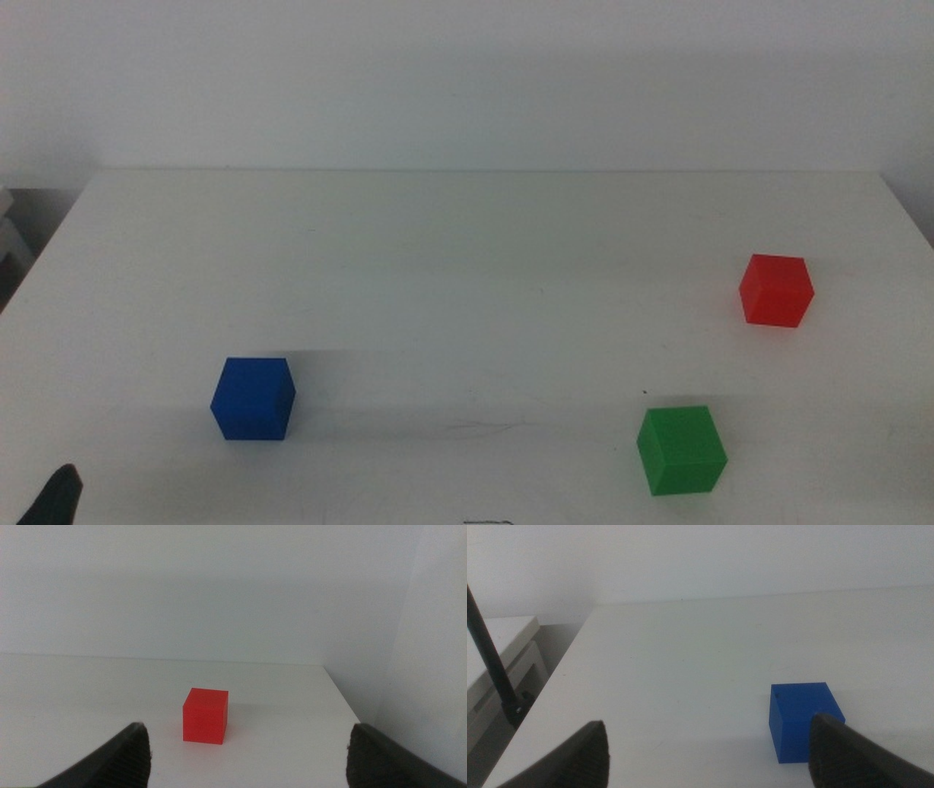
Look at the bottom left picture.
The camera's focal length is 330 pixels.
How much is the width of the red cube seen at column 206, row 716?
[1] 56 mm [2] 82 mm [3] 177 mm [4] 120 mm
[1]
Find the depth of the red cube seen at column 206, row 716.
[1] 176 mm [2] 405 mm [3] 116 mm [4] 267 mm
[2]
